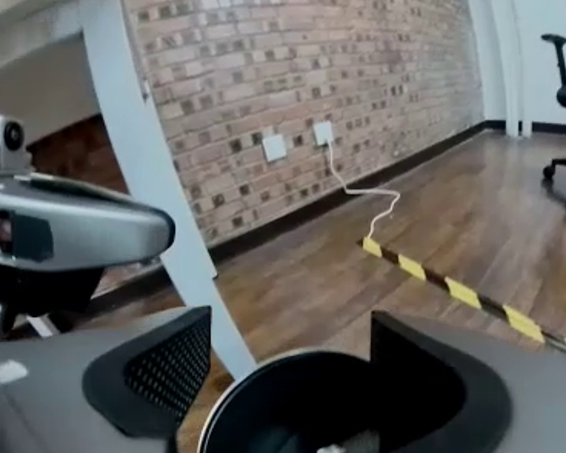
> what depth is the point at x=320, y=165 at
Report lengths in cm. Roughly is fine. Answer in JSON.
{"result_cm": 99}
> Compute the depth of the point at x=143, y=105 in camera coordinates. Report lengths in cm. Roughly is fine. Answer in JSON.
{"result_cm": 22}
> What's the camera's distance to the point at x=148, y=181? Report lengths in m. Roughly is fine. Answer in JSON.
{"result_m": 0.25}
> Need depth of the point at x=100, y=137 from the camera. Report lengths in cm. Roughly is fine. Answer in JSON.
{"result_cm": 62}
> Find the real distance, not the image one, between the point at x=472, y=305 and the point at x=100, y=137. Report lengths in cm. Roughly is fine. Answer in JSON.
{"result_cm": 116}
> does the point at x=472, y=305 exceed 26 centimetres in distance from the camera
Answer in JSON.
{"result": true}
